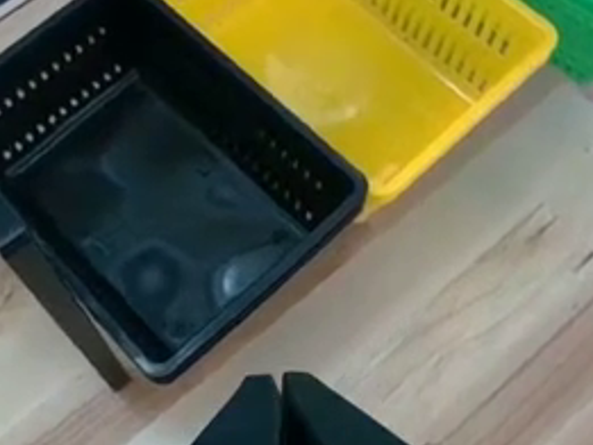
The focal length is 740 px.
The point at (560, 398): more than 20 centimetres from the lens or not? -> Yes
Distance of the point at (14, 107) from the lens in centimeters? A rough figure will do. Digits only. -> 35
Can you tell how much farther the camera is from the point at (580, 107) than from the point at (139, 157) in centimeters? A rough figure will do. Digits only. -> 7
what is distance between the point at (85, 412) and the point at (14, 107)
(Unit: centimeters) A rough figure will do. Digits only. -> 16
Distance, the point at (560, 398) to the point at (580, 107) in centimeters? A rough figure will do. Digits only. -> 17
